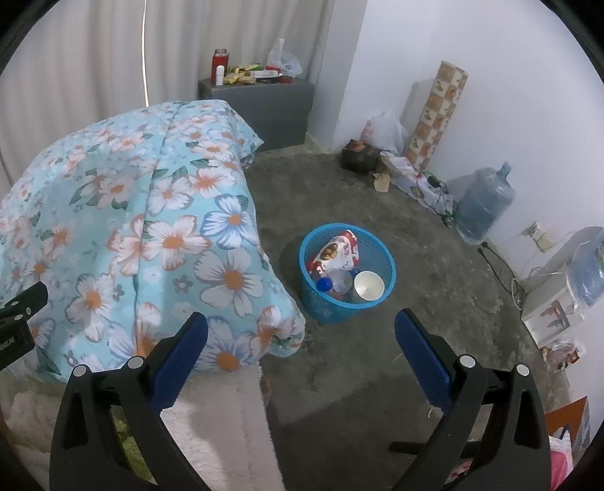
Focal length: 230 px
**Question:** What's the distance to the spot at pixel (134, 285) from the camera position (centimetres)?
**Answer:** Around 17.9 centimetres.

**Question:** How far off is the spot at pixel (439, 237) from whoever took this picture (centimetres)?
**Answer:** Around 106.2 centimetres.

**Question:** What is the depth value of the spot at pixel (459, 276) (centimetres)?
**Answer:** Around 92.4 centimetres.

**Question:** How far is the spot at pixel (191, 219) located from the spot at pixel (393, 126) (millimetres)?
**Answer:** Around 1470 millimetres.

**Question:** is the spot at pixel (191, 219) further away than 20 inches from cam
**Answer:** Nope.

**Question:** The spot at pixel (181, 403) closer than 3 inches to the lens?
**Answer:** Nope.

